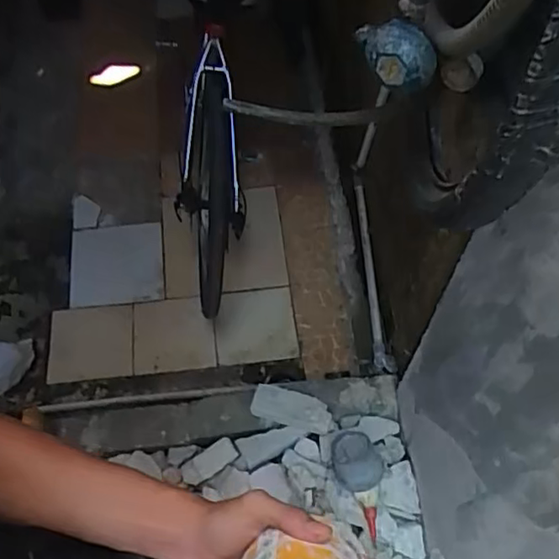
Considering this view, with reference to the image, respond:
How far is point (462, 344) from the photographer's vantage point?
102.4cm

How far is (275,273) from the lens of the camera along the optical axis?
2020 millimetres

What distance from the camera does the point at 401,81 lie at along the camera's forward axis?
571 mm

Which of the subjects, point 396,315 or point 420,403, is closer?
point 420,403

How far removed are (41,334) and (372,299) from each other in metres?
1.076

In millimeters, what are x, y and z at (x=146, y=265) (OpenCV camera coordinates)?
(-458, -49, 2051)

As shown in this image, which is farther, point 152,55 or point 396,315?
point 152,55

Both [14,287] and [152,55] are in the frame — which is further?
[152,55]

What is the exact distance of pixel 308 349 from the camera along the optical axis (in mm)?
1851

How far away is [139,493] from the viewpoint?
501mm

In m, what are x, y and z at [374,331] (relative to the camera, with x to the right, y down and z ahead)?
(0.247, 0.136, 1.548)

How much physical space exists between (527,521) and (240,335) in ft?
3.983

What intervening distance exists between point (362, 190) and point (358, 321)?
0.441 meters

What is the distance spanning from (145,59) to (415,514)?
7.073ft

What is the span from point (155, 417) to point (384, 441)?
1.971 ft

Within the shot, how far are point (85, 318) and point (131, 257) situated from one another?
0.266m

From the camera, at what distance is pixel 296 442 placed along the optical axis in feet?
4.885

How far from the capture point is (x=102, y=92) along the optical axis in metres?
2.651

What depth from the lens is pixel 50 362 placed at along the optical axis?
186.2 cm

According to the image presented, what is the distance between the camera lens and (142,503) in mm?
496

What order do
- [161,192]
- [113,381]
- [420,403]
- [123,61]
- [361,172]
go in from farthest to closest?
[123,61] > [161,192] > [113,381] > [361,172] > [420,403]

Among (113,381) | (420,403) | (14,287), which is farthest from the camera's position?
(14,287)

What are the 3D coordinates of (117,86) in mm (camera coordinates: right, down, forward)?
(-721, -860, 2647)
